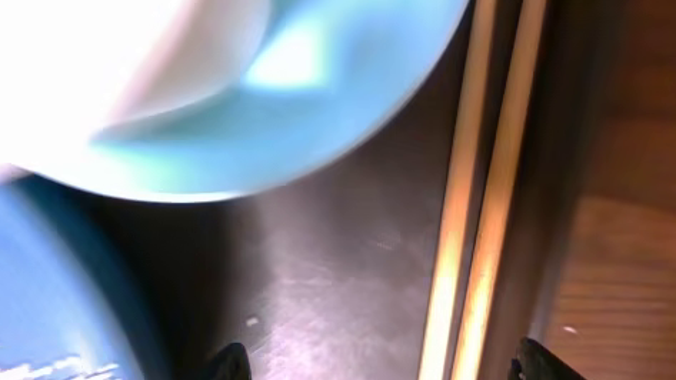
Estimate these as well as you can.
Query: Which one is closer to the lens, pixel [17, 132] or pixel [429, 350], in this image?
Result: Pixel [17, 132]
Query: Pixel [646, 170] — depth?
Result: 13.8 cm
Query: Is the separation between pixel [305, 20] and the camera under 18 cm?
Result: Yes
